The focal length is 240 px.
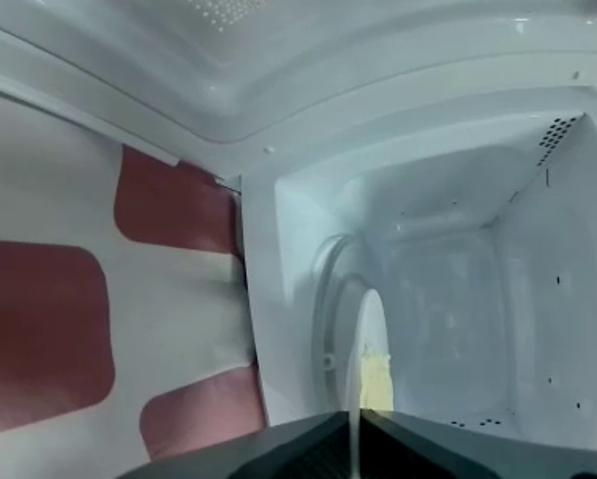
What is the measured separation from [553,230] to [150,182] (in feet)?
0.918

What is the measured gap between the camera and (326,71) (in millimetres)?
89

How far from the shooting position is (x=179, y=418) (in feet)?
0.329

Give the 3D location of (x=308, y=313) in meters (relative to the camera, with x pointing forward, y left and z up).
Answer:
(0.142, -0.006, -0.045)

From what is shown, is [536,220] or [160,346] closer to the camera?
[160,346]

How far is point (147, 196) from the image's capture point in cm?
12.5

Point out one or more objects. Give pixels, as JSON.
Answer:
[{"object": "yellow food", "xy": [376, 383]}]

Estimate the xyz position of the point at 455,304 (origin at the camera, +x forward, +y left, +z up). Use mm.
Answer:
(282, -222, -86)

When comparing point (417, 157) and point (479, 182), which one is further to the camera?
point (479, 182)

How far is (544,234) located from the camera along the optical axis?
0.475 feet

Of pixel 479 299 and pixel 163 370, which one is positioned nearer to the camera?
pixel 163 370

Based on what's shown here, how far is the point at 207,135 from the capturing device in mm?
117

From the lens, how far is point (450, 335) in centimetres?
27.5

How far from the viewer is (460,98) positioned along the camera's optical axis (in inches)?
3.45

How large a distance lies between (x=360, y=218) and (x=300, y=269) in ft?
0.410

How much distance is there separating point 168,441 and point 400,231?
1.058ft

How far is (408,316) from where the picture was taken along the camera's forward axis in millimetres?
314

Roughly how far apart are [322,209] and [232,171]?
7.5 centimetres
